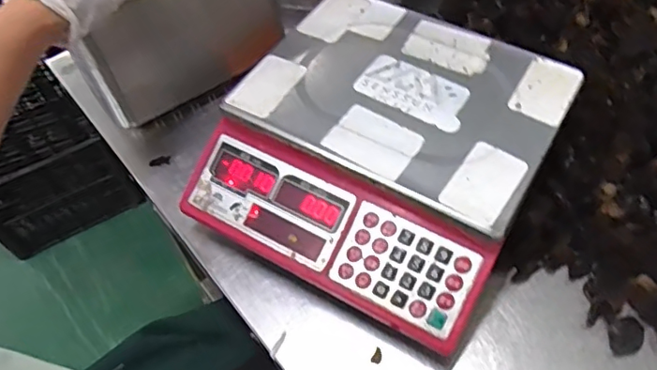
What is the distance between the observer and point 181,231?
60.1 centimetres

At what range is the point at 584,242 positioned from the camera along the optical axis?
536 millimetres

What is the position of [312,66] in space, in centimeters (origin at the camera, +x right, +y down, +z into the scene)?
(-1.6, -12.1, 56.8)

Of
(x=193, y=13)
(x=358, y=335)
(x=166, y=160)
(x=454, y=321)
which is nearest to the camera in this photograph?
(x=454, y=321)

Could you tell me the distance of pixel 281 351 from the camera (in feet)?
1.690

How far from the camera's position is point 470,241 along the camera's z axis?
0.471 meters

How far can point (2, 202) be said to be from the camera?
1.410 m

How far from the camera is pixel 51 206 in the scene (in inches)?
58.56

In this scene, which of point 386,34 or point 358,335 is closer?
point 358,335

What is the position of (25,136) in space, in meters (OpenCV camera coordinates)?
(-0.780, -0.124, 1.464)

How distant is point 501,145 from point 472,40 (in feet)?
0.450

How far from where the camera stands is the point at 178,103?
675mm

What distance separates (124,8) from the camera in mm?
535

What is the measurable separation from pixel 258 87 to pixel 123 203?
1.133 m

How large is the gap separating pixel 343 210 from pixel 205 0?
0.883ft

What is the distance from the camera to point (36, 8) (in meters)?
0.471

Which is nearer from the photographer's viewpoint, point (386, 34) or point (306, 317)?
point (306, 317)

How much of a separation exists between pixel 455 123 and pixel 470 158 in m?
0.043

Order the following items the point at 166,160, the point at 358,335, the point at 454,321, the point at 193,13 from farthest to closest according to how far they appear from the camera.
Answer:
the point at 166,160 > the point at 193,13 > the point at 358,335 > the point at 454,321

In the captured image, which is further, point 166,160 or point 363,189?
point 166,160

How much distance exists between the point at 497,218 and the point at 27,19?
0.419 m

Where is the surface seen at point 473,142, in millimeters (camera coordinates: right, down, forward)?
(131, -38, 499)

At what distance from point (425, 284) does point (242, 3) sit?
362 mm
